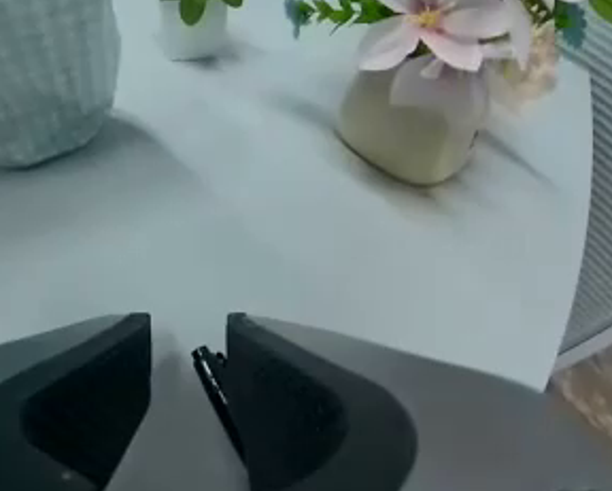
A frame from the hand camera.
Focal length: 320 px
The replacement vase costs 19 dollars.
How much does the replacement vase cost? The replacement vase costs 19 dollars.
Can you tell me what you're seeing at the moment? I see my dark gripper fingers over a pale tabletop with a slim black object between them, a cream vase of pink flowers, a small white pot with green leaves and a textured pale container.
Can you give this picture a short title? Gripper Above a Tabletop with Flowers
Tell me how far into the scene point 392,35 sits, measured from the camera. About 0.132 m
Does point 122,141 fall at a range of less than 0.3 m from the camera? Yes
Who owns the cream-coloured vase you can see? I can't tell who owns it from the photo.
